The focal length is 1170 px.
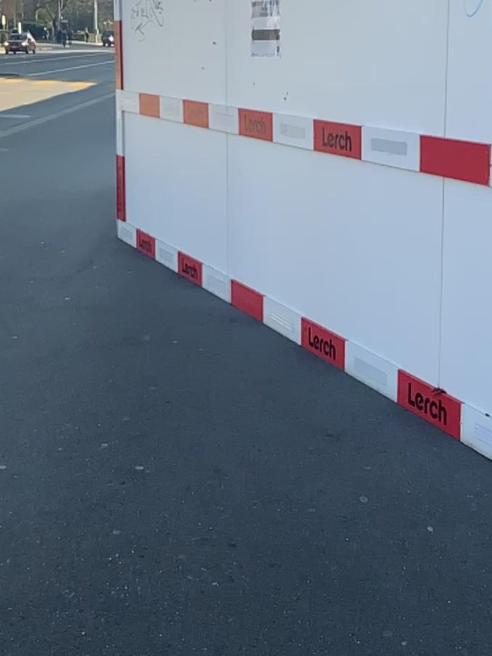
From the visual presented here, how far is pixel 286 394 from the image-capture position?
4.87 meters

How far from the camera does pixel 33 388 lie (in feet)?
16.2

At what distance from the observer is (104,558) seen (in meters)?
3.52

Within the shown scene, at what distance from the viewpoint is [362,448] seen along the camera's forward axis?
170 inches

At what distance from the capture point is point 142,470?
415cm

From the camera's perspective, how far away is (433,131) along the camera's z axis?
14.4 ft

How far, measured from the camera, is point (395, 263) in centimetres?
478
